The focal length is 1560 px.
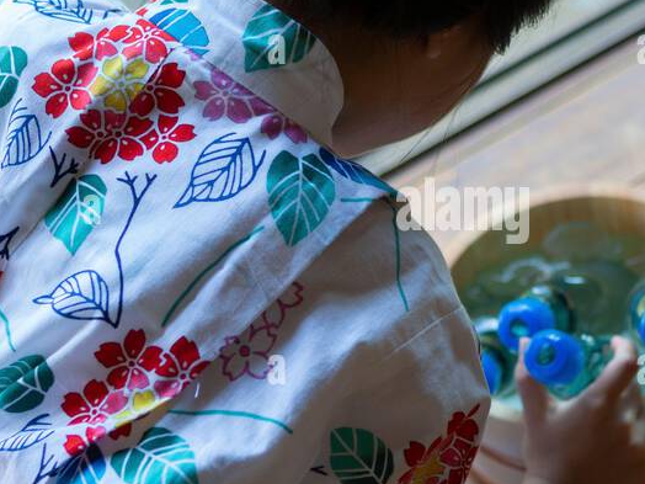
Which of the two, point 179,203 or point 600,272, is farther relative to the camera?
point 600,272

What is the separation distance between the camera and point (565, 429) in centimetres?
131

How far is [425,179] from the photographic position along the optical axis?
178 cm

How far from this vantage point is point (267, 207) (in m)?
0.92

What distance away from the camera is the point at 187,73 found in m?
0.97

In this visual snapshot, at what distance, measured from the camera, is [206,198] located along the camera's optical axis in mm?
931

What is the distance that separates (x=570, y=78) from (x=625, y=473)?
2.16 ft

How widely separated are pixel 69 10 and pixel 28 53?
0.05 metres

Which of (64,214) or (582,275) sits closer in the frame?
(64,214)

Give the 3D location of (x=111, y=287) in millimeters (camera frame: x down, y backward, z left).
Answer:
(27, -925, 122)

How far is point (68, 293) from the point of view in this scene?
3.08ft

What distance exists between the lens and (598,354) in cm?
143

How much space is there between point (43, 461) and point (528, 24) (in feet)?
1.35

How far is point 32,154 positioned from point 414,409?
28 cm

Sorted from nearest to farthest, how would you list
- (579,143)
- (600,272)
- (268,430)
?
(268,430) < (600,272) < (579,143)

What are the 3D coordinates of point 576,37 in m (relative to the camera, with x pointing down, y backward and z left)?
(-0.25, -1.89, -0.31)

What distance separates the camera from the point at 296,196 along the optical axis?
93cm

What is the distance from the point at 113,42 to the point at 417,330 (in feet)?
0.88

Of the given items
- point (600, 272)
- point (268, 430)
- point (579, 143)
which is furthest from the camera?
point (579, 143)

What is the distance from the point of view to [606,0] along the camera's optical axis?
1.92 m

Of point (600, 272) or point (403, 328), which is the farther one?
point (600, 272)

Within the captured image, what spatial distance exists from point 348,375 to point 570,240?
645 millimetres

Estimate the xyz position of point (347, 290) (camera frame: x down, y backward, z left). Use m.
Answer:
(0.03, -0.93, -0.02)
